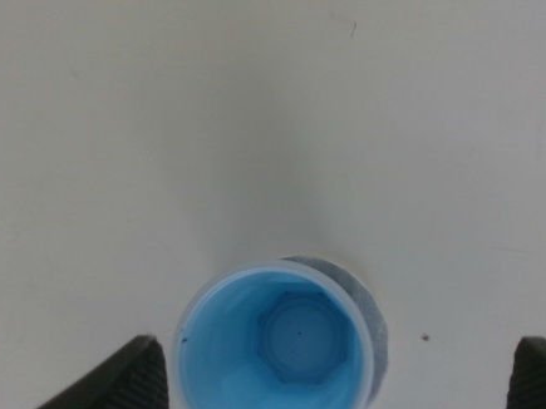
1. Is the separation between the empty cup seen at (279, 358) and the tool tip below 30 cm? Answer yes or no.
yes
